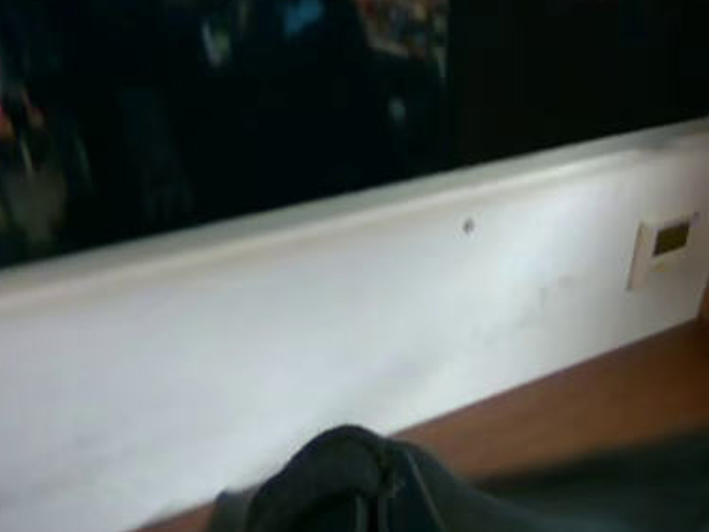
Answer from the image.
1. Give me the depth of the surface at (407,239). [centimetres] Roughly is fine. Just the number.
79
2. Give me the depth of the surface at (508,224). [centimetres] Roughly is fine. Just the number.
85
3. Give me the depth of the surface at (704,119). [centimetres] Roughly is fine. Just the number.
99
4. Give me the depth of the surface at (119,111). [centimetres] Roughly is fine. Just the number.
64
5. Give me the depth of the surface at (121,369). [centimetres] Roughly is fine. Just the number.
71
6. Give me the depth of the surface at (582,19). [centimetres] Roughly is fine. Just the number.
81
